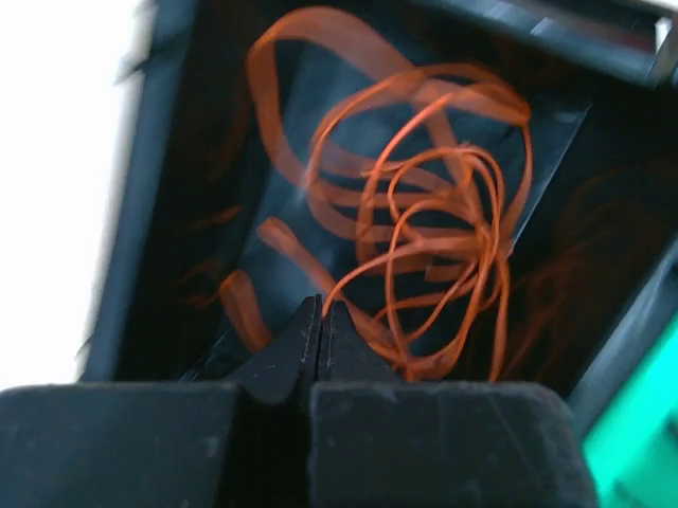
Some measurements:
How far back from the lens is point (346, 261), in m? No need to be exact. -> 0.20
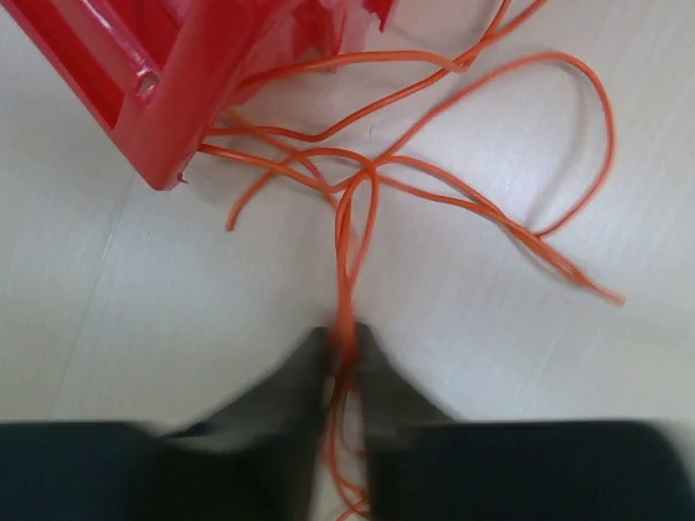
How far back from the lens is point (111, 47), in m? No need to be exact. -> 0.09
